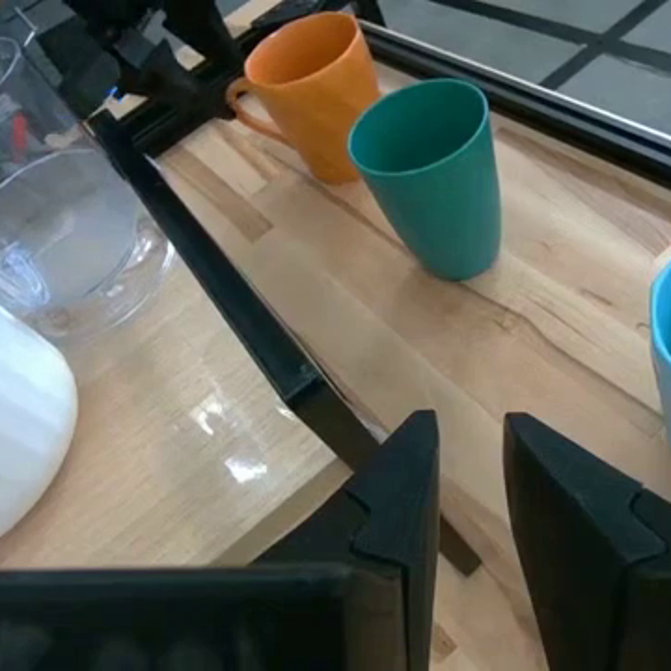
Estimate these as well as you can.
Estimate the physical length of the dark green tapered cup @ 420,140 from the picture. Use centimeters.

11.0 centimeters

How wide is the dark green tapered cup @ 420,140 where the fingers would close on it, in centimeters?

6.8 centimeters

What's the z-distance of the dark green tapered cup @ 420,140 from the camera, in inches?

14.4 inches

